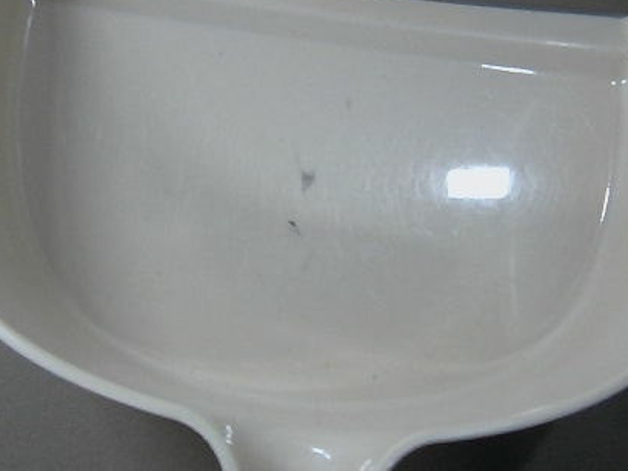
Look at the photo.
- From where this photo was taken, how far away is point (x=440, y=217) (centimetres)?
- 23 centimetres
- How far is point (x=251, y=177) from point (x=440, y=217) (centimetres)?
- 6 centimetres
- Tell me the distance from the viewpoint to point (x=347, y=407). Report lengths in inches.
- 8 inches
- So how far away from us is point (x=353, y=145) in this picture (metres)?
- 0.24 metres
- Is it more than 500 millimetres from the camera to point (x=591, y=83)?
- No
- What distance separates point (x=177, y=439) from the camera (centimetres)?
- 20 centimetres
